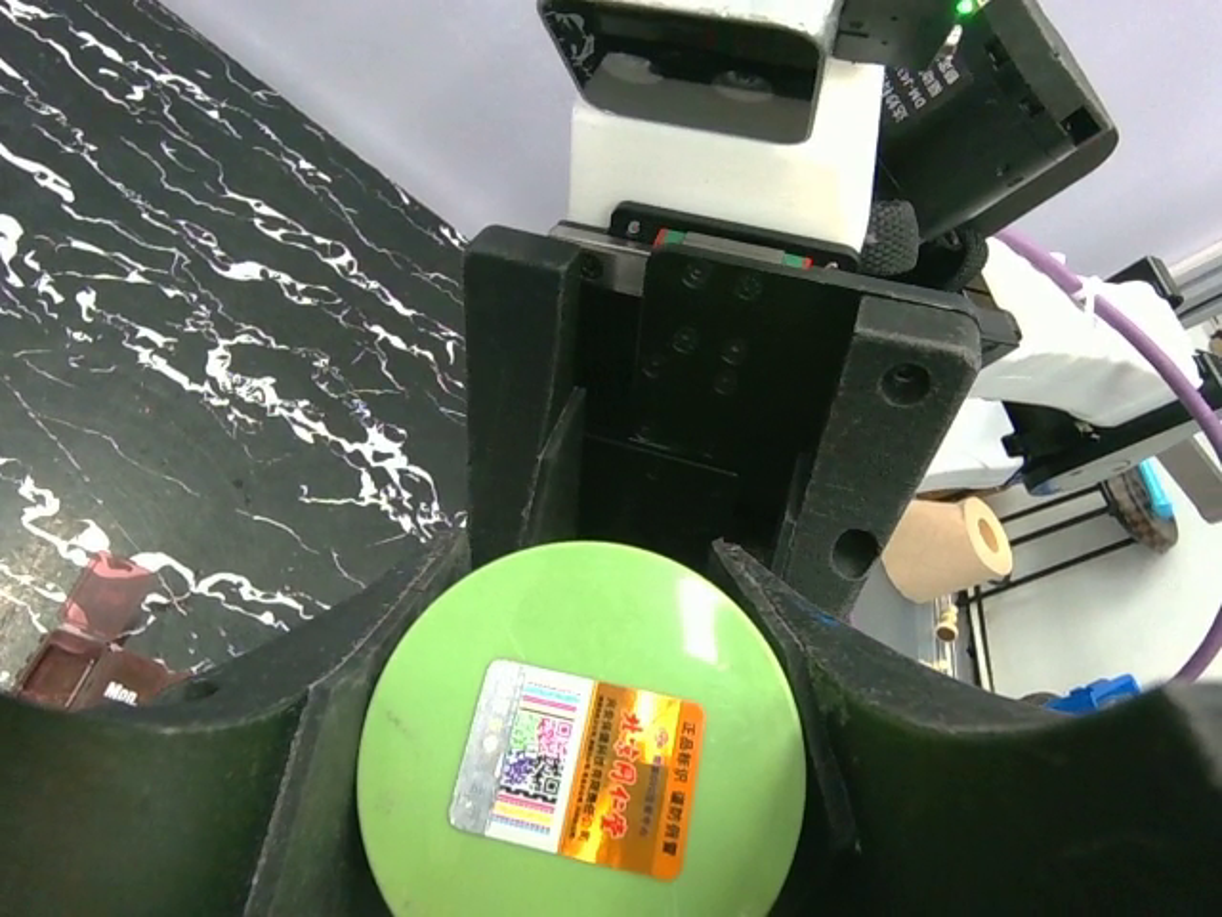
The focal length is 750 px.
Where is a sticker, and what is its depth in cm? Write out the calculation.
Location: (579, 765)
Edge pixels: (469, 742), (692, 794)
Span in the image = sqrt((692 - 469)**2 + (794 - 742)**2) = 229 px
Physical span ~ 2.5 cm
Distance from the camera = focal length * physical span / span in the image = 750 * 2.5 / 229 = 8.2 cm
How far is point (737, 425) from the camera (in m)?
0.158
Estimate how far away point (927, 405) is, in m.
0.127
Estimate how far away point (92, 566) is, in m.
0.387
